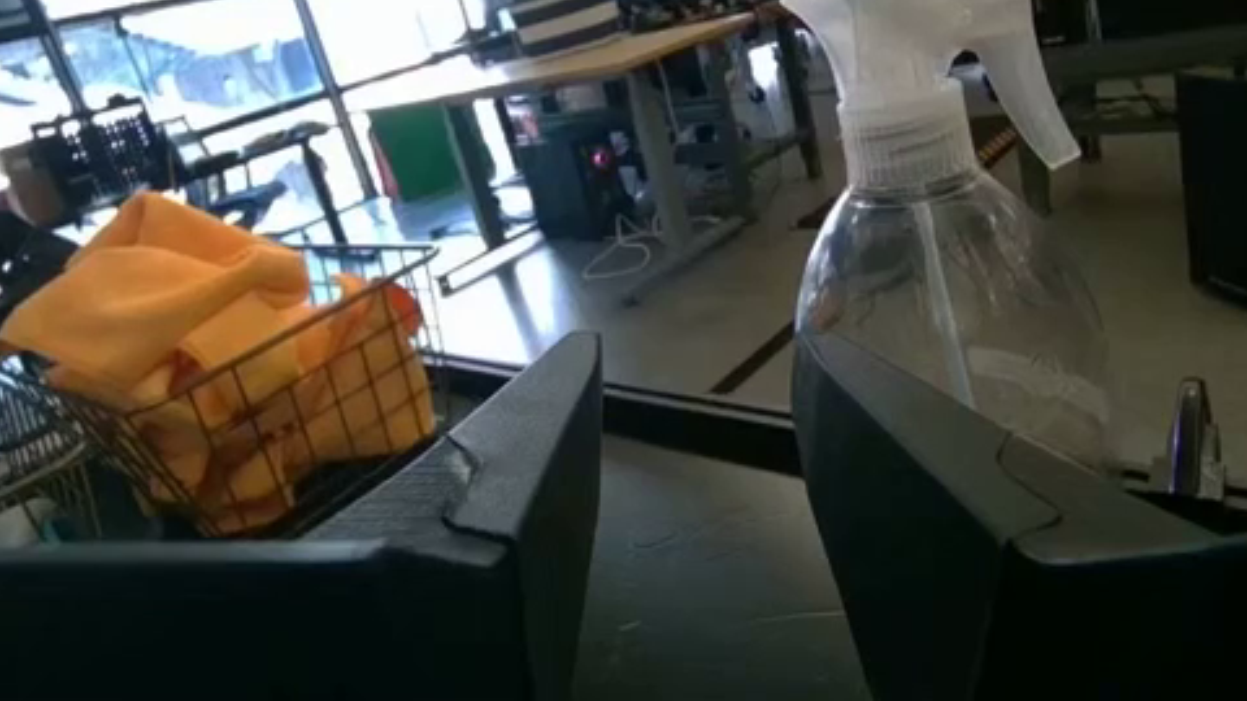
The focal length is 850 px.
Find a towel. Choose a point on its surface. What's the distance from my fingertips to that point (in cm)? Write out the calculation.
Where the fingertips would meet: at (721, 382), depth ≈ 10.9 cm
Towel: at (177, 299), depth ≈ 46.6 cm
Ahead = object depth - fingertip depth = 46.6 - 10.9 = 35.7 cm
Right of the fingertips ≈ -26.6 cm
Down from the fingertips ≈ 1.6 cm
Straight-line distance = √(ahead² + right² + down²) = √(35.7² + (-26.6)² + 1.6²) = 44.5 cm
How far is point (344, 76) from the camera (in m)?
4.977
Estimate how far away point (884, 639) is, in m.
0.080
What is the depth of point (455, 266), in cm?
392.1
